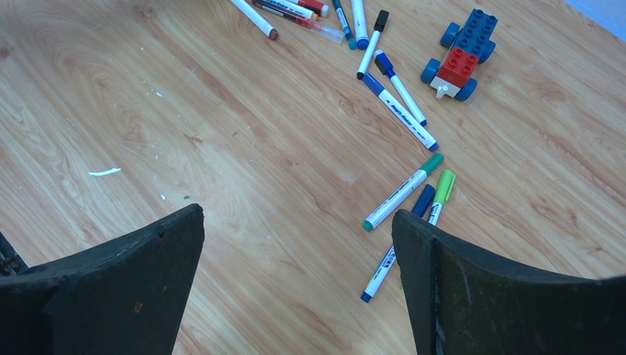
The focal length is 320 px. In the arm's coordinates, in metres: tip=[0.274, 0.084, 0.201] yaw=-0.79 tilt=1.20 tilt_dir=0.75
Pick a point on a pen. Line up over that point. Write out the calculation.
Pen: at (449, 177)
Where the gripper would land: (290, 250)
Error right in the picture ~ 0.172 m
Error up in the picture ~ 0.077 m
Picture right, in the arm's axes = (cos(yaw), sin(yaw)) = (cos(-0.79), sin(-0.79)) = (0.704, -0.710)
Picture up, in the arm's axes = (-sin(yaw), cos(yaw)) = (0.710, 0.704)
Move = error right * picture right + error up * picture up = 0.172 * (0.704, -0.710) + 0.077 * (0.710, 0.704) = (0.176, -0.068) m
Target = tip + move = (0.274, 0.084) + (0.176, -0.068) = (0.450, 0.016) m
Distance to move = sqrt(0.176**2 + (-0.068)**2) = 0.189 m
Lined up before moving (within 0.02 m)? 0.189 >= 0.02, so no
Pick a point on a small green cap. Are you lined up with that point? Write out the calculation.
Small green cap: at (435, 160)
Where the gripper would land: (290, 250)
Error right in the picture ~ 0.161 m
Error up in the picture ~ 0.098 m
Picture right, in the arm's axes = (cos(yaw), sin(yaw)) = (cos(-0.79), sin(-0.79)) = (0.704, -0.710)
Picture up, in the arm's axes = (-sin(yaw), cos(yaw)) = (0.710, 0.704)
Move = error right * picture right + error up * picture up = 0.161 * (0.704, -0.710) + 0.098 * (0.710, 0.704) = (0.183, -0.045) m
Target = tip + move = (0.274, 0.084) + (0.183, -0.045) = (0.457, 0.039) m
Distance to move = sqrt(0.183**2 + (-0.045)**2) = 0.188 m
Lined up (within 0.02 m)? 0.188 >= 0.02, so no
